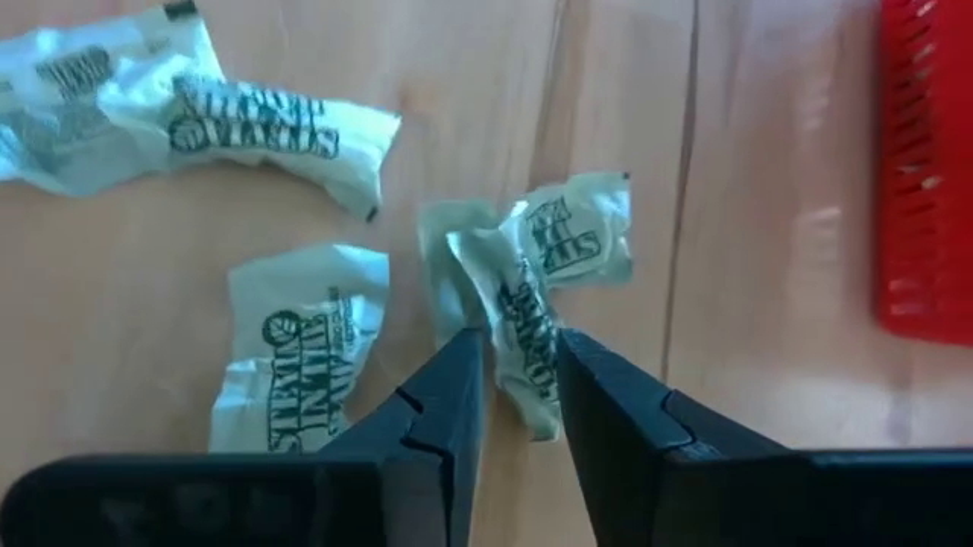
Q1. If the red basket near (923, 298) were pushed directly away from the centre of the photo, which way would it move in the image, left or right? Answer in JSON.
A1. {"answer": "right"}

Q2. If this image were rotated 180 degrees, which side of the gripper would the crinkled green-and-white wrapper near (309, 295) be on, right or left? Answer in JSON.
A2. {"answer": "right"}

